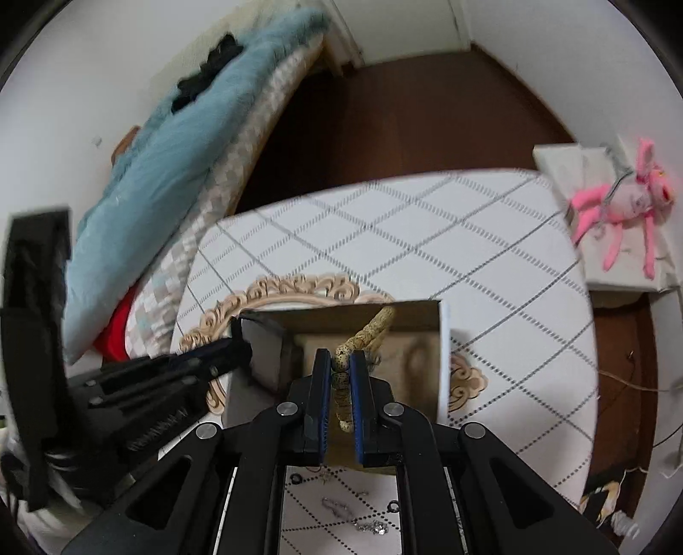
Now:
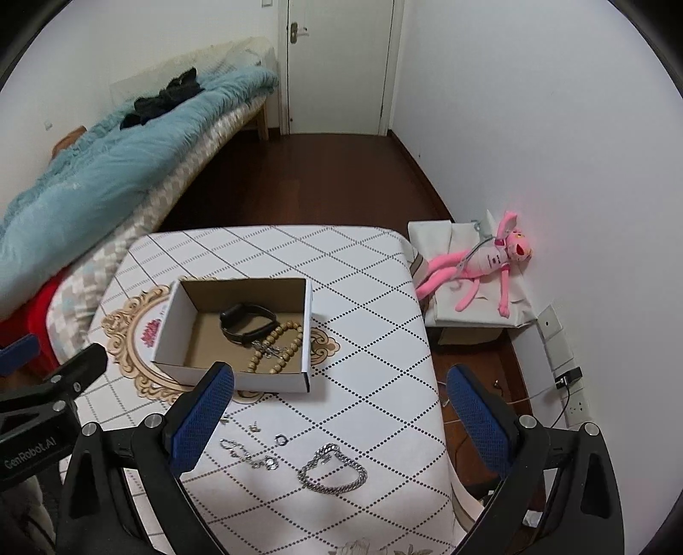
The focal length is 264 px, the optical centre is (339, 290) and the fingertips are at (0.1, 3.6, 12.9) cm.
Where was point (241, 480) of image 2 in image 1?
[343, 539]
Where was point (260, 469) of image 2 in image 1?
[367, 533]
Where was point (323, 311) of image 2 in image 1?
[464, 325]
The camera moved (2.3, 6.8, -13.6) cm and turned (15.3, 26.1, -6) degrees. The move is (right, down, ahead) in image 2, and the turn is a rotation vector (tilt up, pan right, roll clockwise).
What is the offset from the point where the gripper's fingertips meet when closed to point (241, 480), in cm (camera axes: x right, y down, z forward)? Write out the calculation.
In image 1: (343, 539)
Lens distortion: too large to triangulate
Depth by eye ≈ 21.9 cm
Right of the camera ≈ -10.7 cm
Down from the camera ≈ 20.9 cm
From the fingertips = (right, down, depth) − fingertips = (-10.7, 20.9, 21.9) − (0.1, 3.6, 12.9) = (-10.8, 17.3, 9.0) cm
Between the fingers? no
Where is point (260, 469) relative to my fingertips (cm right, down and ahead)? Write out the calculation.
In image 1: (367, 533)
Lens distortion: too large to triangulate
Depth by eye ≈ 23.0 cm
Right of the camera ≈ -8.6 cm
Down from the camera ≈ 19.5 cm
From the fingertips = (right, down, depth) − fingertips = (-8.6, 19.5, 23.0) − (0.1, 3.6, 12.9) = (-8.7, 15.9, 10.1) cm
Between the fingers? no
